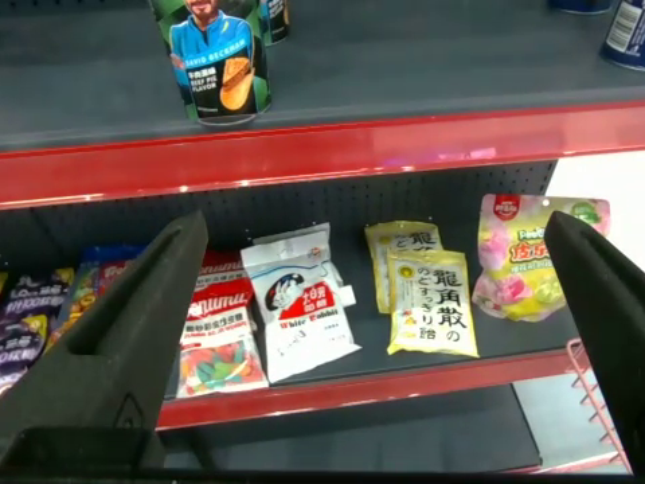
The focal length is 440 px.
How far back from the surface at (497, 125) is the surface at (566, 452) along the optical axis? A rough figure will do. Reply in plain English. 59 centimeters, approximately.
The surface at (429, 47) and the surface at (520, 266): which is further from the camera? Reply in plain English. I'd go with the surface at (520, 266).
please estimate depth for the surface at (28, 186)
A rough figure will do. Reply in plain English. It's roughly 33 centimeters from the lens.
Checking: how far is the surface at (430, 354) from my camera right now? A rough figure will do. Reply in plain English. It's roughly 65 centimeters from the lens.
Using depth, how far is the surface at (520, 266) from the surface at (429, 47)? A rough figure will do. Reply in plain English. Roughly 36 centimeters in a straight line.
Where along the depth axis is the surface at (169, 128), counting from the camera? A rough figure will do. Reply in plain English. Roughly 33 centimeters from the viewpoint.
